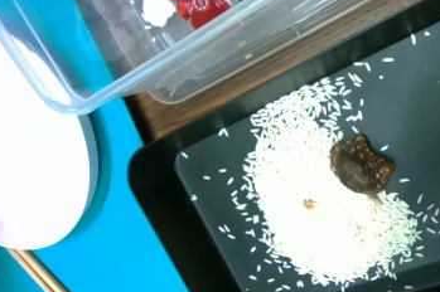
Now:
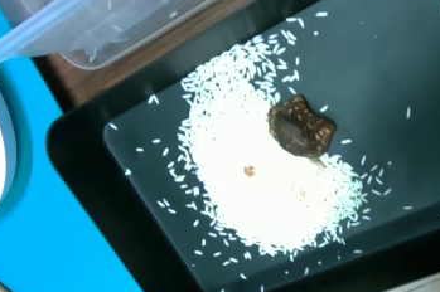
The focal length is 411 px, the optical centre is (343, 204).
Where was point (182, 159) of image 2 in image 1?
[245, 188]
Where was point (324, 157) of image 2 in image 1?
[381, 194]
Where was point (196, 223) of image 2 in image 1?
[253, 249]
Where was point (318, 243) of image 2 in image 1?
[369, 276]
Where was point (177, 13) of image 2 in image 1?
[252, 55]
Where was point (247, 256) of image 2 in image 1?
[300, 284]
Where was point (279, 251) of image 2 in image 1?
[331, 281]
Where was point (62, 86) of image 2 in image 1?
[143, 116]
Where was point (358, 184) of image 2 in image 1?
[413, 222]
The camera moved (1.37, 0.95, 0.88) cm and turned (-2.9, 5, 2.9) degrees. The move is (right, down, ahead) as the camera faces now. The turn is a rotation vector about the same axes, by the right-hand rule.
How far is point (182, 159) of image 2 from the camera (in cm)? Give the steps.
Same point in image 1: (245, 188)
Lens distortion: small
Corrected for the turn = (245, 188) rotated by (2.9, -5, -2.9) degrees = (205, 172)
Shift in x = 205 − 182 = 23 px
Pixels from centre = 205 − 343 = -138 px
Depth = (focal length × move right − pixels from centre × move ahead) ÷ shift = (411 × 1.37 − (-138) × 0.88) ÷ 23 = (563.07 − (-121.44)) ÷ 23 = 684.51 ÷ 23 = 29.8 cm
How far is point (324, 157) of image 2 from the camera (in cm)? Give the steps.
Same point in image 1: (381, 194)
Lens distortion: small
Corrected for the turn = (381, 194) rotated by (2.9, -5, -2.9) degrees = (344, 172)
Shift in x = 344 − 324 = 20 px
Pixels from centre = 344 − 343 = 1 px
Depth = (focal length × move right − pixels from centre × move ahead) ÷ shift = (411 × 1.37 − 1 × 0.88) ÷ 20 = (563.07 − 0.88) ÷ 20 = 562.19 ÷ 20 = 28.1 cm
